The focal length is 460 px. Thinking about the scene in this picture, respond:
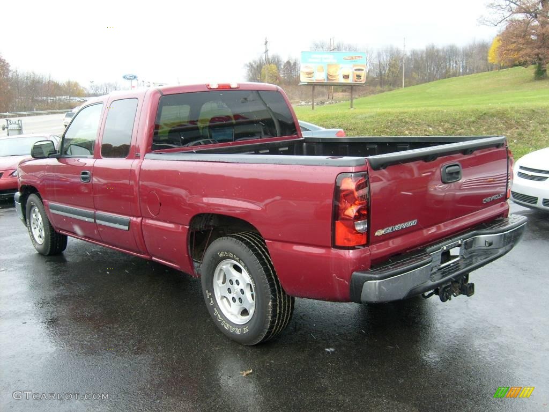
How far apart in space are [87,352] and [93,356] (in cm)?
10

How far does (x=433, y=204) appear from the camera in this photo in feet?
10.1

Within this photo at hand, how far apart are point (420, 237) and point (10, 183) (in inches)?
383

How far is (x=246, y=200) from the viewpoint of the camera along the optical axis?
123 inches

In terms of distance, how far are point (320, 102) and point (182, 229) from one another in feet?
211

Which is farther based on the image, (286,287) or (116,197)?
(116,197)

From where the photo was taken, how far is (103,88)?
157 ft

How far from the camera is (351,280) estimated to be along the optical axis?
108 inches

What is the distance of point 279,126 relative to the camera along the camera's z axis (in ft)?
16.4

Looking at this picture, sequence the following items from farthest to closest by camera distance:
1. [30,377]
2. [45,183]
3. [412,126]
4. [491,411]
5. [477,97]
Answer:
[477,97] → [412,126] → [45,183] → [30,377] → [491,411]

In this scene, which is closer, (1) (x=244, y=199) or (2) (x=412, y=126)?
(1) (x=244, y=199)

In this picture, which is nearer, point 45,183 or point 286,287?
point 286,287

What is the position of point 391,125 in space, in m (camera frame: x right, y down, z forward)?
(4.22, -2.90, 16.70)

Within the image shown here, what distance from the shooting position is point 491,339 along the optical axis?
3482 millimetres

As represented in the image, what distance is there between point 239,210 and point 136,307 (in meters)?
1.83

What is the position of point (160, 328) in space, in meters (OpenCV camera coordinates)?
(-0.96, 1.03, 3.90)

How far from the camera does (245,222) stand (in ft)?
11.2

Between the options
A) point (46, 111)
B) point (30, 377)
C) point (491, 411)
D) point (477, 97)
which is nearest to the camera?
point (491, 411)

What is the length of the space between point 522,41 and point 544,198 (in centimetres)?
5038

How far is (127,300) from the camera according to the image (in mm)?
4535

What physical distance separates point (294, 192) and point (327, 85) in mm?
33356

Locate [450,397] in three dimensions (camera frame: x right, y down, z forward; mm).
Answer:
(1059, 1156, 2799)

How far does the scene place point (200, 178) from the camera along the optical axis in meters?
3.44
